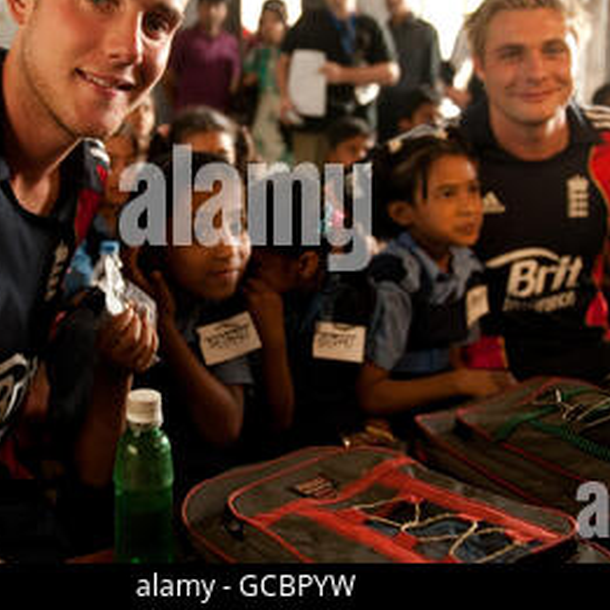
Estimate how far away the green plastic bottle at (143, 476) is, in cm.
89.6
